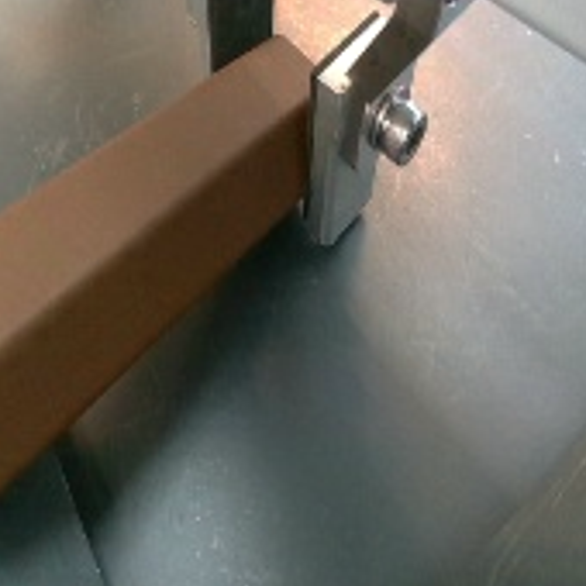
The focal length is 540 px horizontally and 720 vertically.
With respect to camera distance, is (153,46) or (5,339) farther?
(153,46)

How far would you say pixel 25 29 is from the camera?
178mm

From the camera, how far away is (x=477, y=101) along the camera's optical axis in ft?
0.541

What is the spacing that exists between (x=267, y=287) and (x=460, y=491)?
0.058m

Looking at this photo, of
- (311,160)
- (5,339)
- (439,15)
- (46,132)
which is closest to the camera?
(5,339)

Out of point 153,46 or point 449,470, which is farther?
point 153,46

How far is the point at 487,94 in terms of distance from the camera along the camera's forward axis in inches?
6.54

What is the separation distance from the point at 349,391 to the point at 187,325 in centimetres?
4.2

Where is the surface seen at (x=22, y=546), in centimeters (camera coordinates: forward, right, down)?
(9.7, -5.0, 3.5)

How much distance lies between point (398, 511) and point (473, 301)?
45 millimetres

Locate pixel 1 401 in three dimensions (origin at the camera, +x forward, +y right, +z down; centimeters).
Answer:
(9.3, -5.2, 1.4)

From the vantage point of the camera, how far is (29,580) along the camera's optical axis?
3.73 inches

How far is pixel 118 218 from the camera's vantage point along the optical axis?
0.350 feet

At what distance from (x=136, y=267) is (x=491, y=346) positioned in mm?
85

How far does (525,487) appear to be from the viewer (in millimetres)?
122

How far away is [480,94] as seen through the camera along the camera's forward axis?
0.545 feet

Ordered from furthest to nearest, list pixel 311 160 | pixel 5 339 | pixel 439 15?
pixel 311 160 > pixel 439 15 > pixel 5 339

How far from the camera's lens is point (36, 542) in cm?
9.9

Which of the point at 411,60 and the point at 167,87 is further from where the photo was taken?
the point at 167,87

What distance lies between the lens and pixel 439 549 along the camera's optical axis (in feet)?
0.382

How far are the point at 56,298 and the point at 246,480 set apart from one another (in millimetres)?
52

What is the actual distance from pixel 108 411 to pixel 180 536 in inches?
1.13

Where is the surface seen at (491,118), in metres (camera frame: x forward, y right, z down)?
(0.162, 0.059, -0.039)
